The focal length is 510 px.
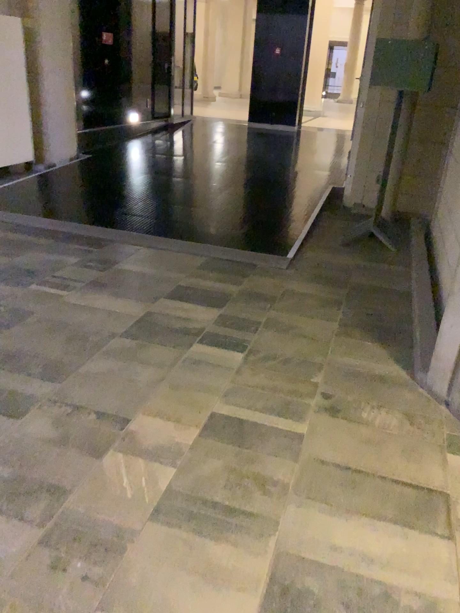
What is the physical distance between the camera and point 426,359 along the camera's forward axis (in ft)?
9.40

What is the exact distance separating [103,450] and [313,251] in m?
3.09

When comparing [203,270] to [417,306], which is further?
[203,270]

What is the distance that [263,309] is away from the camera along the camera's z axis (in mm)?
3523

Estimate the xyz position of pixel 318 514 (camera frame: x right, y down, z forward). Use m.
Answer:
(0.33, 0.79, 1.88)

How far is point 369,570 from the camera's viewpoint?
1685 millimetres

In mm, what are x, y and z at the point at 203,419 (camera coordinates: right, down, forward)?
(-118, 553, 2361)

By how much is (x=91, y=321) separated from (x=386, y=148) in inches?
126

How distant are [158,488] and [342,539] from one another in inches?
27.5

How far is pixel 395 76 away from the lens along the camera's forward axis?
4.50m

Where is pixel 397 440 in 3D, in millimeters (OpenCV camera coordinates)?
(757, 632, 2287)

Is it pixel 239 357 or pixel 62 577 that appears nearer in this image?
pixel 62 577

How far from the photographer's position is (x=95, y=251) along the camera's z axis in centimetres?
440

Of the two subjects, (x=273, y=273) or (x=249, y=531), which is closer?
(x=249, y=531)

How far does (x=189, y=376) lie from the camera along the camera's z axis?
2.68m

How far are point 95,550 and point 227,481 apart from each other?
553 millimetres

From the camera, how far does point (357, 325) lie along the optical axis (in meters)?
3.36

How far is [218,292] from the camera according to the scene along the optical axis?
3.74m

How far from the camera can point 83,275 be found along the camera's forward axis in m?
3.88

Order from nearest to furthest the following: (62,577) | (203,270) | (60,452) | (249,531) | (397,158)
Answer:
(62,577)
(249,531)
(60,452)
(203,270)
(397,158)

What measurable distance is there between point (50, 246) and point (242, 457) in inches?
120

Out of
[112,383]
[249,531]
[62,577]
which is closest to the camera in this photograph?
[62,577]

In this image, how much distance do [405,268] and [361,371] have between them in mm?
1819
